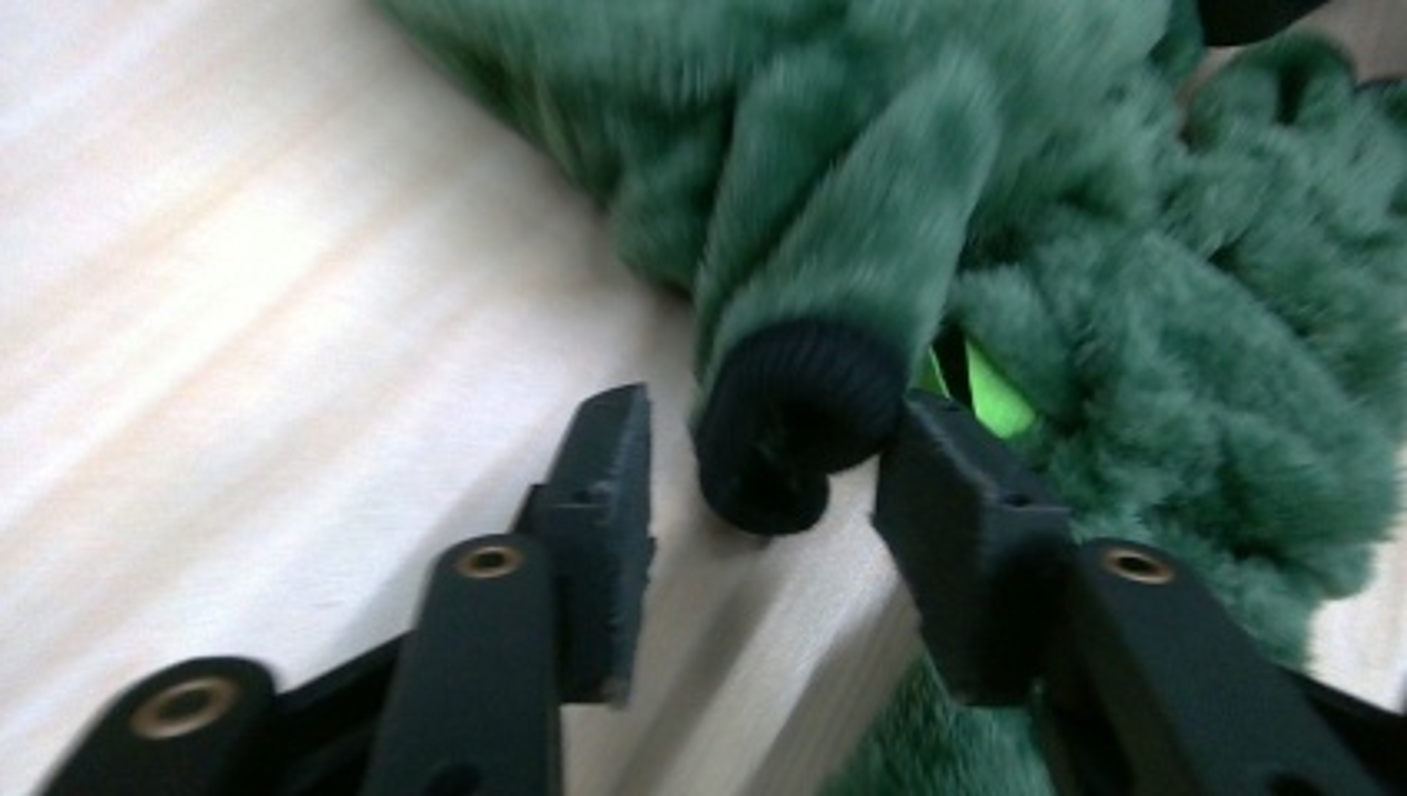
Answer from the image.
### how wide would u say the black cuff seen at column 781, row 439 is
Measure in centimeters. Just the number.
2.3

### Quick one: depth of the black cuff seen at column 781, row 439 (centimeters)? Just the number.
9.8

